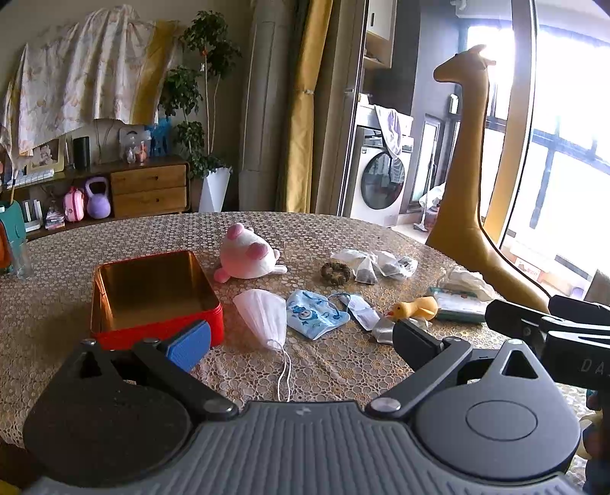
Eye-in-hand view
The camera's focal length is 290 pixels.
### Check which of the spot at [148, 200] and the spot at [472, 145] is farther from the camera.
spot at [148, 200]

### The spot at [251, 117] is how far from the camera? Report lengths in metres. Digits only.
1.76

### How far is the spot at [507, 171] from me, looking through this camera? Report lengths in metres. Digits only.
0.92

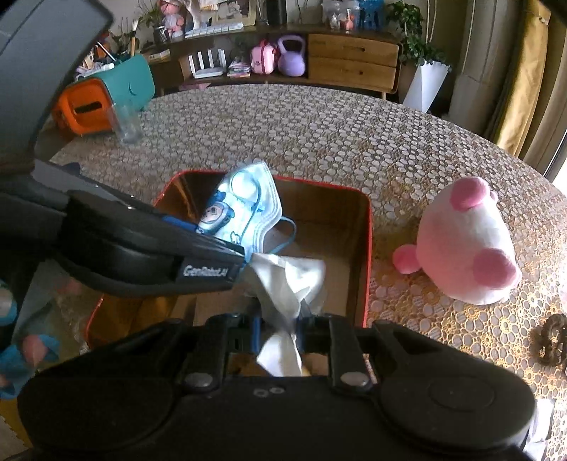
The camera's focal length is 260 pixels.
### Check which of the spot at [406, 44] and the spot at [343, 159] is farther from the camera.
spot at [406, 44]

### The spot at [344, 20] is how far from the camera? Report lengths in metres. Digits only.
1.08

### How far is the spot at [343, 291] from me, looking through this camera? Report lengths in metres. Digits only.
0.23

